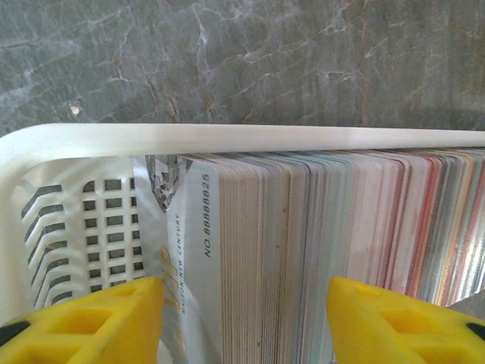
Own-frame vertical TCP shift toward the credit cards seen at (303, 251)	up
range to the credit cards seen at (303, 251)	4 inches
